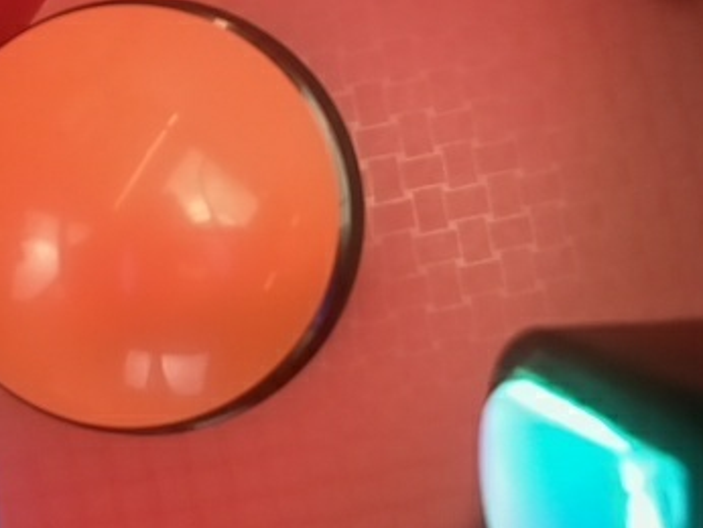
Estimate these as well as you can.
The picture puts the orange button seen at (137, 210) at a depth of 10.1 cm.
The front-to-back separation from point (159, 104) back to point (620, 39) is 4.6 cm.
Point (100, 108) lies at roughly 10.0 cm from the camera.
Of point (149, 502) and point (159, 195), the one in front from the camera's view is point (159, 195).
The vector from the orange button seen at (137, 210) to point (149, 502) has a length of 7.1 cm.
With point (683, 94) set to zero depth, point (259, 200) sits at -4.5 cm.
